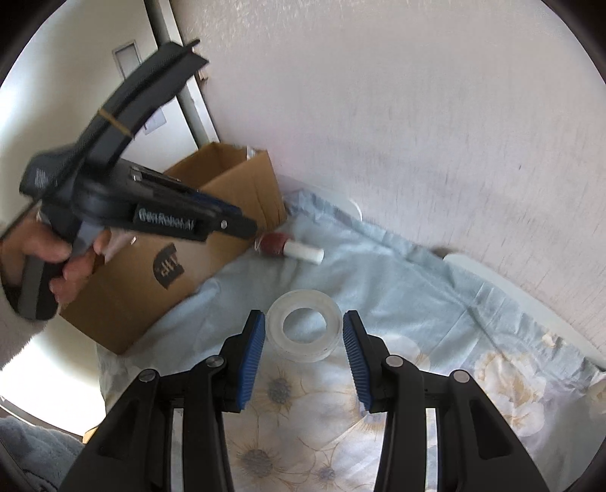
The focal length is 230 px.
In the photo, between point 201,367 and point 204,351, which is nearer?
point 201,367

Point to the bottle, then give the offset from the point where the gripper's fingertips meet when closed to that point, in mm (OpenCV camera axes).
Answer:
[274, 243], offset (-34, -49, 139)

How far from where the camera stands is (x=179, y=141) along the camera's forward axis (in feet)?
1.287

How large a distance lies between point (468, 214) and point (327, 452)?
8.55 inches

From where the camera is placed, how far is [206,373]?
0.222 ft

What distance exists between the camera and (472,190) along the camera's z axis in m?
0.135

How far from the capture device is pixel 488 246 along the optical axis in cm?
15.3

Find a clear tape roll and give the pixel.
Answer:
(303,328)

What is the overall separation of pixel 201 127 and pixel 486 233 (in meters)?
0.447

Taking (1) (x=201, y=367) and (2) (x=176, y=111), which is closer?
(1) (x=201, y=367)

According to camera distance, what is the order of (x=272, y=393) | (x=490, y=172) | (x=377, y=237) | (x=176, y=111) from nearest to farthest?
(x=490, y=172), (x=272, y=393), (x=377, y=237), (x=176, y=111)

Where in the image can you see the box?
[152,272]

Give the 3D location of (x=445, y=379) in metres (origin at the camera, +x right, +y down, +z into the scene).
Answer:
(0.053, 0.046, 0.066)

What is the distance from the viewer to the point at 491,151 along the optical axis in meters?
0.106

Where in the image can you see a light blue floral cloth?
[417,303]

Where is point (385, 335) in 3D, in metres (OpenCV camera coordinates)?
(0.073, 0.072, 0.191)

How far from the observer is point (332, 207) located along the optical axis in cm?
26.4

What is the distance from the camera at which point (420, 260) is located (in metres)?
0.214

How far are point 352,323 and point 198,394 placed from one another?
73 millimetres

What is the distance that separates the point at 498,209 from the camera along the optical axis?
0.128m
